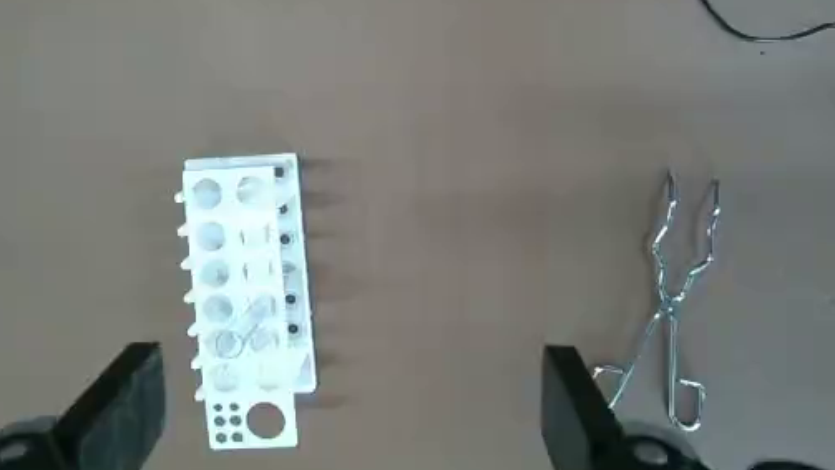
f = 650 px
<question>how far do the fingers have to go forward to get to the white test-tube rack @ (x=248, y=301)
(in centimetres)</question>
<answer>Roughly 32.4 centimetres</answer>
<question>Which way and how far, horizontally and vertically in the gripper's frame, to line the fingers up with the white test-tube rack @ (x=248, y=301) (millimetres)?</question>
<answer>Left 107 millimetres, then down 111 millimetres</answer>
